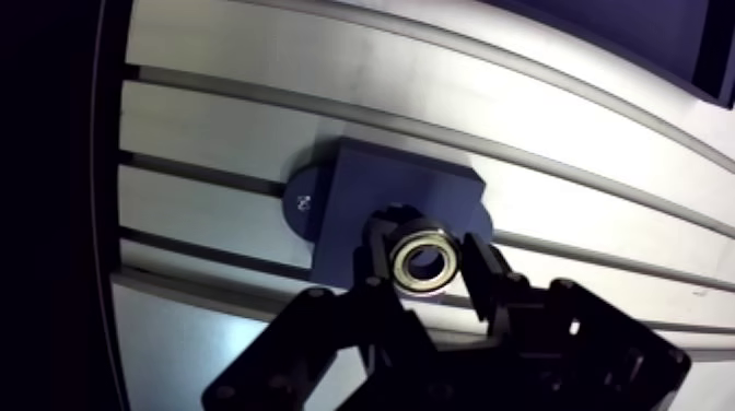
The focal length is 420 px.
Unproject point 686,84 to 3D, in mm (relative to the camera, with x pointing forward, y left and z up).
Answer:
(177, -193, 72)

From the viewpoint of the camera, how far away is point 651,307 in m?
0.273

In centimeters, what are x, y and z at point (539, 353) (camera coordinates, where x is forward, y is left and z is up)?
(9.1, -4.6, -3.5)

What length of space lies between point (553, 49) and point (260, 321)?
0.233m

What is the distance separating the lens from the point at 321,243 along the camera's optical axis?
212 mm

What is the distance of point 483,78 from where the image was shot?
20.3cm

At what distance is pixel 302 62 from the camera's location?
0.654 ft

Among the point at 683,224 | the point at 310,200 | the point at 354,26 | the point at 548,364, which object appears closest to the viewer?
the point at 548,364

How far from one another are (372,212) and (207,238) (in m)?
0.101

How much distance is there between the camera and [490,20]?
0.191m

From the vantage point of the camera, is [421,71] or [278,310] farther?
[278,310]

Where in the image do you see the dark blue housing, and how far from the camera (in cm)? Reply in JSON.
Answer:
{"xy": [361, 196], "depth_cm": 20.3}

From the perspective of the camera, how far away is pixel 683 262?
25.6 centimetres

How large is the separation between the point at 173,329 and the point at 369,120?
180mm

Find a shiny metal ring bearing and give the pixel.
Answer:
[421,262]

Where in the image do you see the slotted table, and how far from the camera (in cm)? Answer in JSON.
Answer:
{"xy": [219, 121], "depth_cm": 21.1}

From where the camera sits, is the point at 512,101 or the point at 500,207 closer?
the point at 512,101

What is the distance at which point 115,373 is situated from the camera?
27.0 cm

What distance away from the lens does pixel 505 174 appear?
0.226 m

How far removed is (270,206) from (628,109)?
22.6cm
